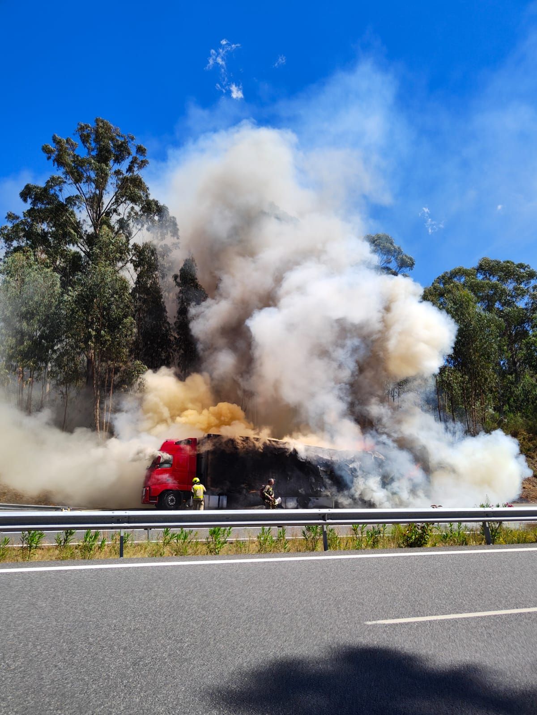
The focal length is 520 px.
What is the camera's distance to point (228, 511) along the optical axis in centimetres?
852

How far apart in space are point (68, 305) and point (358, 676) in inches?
1256

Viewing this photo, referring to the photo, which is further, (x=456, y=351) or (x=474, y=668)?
(x=456, y=351)

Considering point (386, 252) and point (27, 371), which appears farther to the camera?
point (386, 252)

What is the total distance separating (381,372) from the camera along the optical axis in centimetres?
2570

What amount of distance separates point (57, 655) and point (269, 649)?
1575mm

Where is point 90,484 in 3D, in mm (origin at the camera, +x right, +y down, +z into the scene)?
(-9598, 6828, 28156)

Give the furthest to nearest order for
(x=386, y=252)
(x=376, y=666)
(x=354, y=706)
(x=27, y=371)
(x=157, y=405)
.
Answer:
(x=386, y=252) → (x=27, y=371) → (x=157, y=405) → (x=376, y=666) → (x=354, y=706)

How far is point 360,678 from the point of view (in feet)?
11.9

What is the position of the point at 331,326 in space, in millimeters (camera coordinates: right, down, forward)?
(3084, -1503, 25656)

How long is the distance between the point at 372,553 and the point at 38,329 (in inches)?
1166

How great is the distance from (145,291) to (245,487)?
74.5 feet

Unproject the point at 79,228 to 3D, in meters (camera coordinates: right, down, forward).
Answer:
(-14.32, -9.78, 39.62)

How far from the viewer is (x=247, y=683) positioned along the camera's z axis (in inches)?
137

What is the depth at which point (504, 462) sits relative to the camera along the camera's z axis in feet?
85.2

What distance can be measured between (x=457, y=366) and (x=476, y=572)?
3579 centimetres

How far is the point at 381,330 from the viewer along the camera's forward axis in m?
25.6

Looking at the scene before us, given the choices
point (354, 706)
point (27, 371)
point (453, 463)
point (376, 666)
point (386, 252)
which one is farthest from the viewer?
point (386, 252)

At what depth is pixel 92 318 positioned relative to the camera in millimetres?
32750

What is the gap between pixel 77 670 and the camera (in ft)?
11.8

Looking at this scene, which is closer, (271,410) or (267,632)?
(267,632)

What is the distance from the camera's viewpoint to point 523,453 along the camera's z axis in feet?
129

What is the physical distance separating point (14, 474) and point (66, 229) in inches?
704
